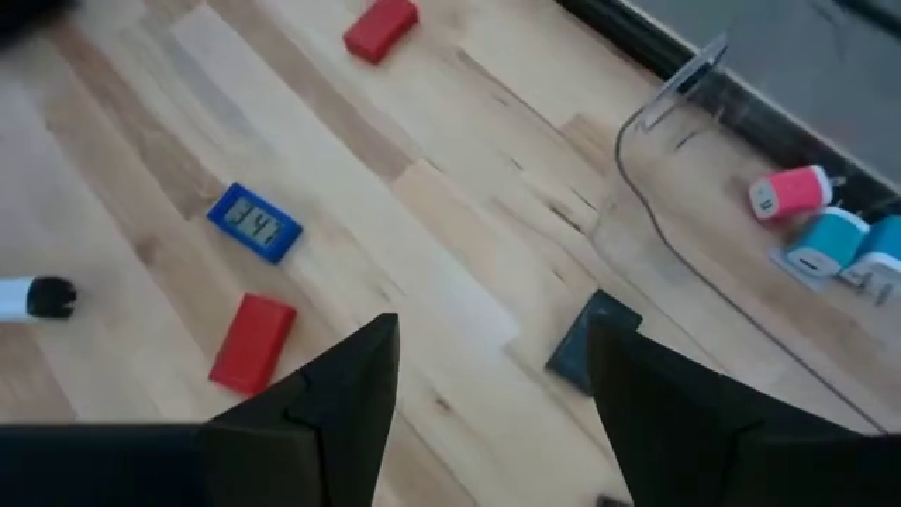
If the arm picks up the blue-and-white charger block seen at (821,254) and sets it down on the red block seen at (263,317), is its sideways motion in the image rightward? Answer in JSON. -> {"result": "no"}
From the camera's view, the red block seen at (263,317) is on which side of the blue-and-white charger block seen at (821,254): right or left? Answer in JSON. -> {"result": "left"}
